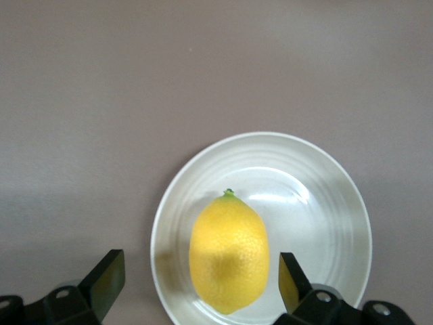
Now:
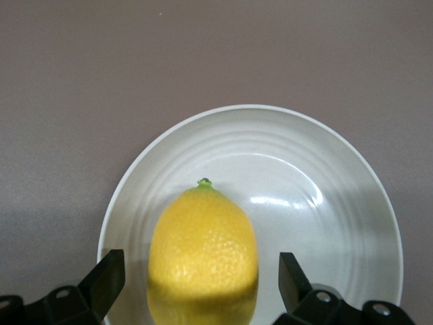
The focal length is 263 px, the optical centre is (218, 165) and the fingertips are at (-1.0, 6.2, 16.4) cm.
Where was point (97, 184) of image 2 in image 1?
[143, 190]
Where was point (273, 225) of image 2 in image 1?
[276, 220]
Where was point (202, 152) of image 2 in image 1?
[224, 166]
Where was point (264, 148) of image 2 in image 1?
[272, 163]
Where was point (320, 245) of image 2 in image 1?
[309, 231]
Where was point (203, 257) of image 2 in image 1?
[234, 248]
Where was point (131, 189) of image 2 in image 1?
[172, 195]
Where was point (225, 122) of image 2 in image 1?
[243, 144]
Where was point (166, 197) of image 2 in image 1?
[197, 200]
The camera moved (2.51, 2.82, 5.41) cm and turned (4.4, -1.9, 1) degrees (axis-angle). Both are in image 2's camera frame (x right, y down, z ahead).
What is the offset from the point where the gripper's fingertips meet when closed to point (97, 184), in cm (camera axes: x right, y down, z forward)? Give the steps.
In image 1: (143, 190)
Lens distortion: small
With the camera's turn undone = (143, 190) rotated by (-4.4, 1.9, -1) degrees = (152, 211)
Shift in x = 152 - 97 = 55 px
Pixels from centre = 152 - 218 = -66 px
Depth = (focal length * move right - pixels from centre * move ahead) / shift = (263 * 2.51 - (-66) * 5.41) / 55 = (660.13 - (-357.06)) / 55 = 1017.19 / 55 = 18.5 cm
Right of the camera = (x - centre x) * depth / focal length = (97 - 218) * 18.5 / 263 = -8.5 cm
Down from the camera = (y - centre y) * depth / focal length = (184 - 165) * 18.5 / 263 = 1.3 cm
From the fingertips = (right, down, depth) - fingertips = (-8.5, 1.3, 18.5) - (-1.0, 6.2, 16.4) = (-7.5, -4.9, 2.1) cm
Is that point where the fingertips would close? no
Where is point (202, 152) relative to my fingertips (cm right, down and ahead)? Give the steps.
In image 1: (224, 166)
Lens distortion: small
With the camera's turn undone = (224, 166) rotated by (-4.4, 1.9, -1) degrees = (233, 186)
Shift in y = 186 - 152 = 34 px
Pixels from centre = 186 - 165 = 21 px
Depth = (focal length * move down - pixels from centre * move ahead) / shift = (263 * 2.82 - 21 * 5.41) / 34 = (741.66 - 113.61) / 34 = 628.05 / 34 = 18.5 cm
Right of the camera = (x - centre x) * depth / focal length = (202 - 218) * 18.5 / 263 = -1.1 cm
Down from the camera = (y - centre y) * depth / focal length = (152 - 165) * 18.5 / 263 = -0.9 cm
From the fingertips = (right, down, depth) - fingertips = (-1.1, -0.9, 18.5) - (-1.0, 6.2, 16.4) = (-0.1, -7.1, 2.1) cm
Is that point where the fingertips would close? no
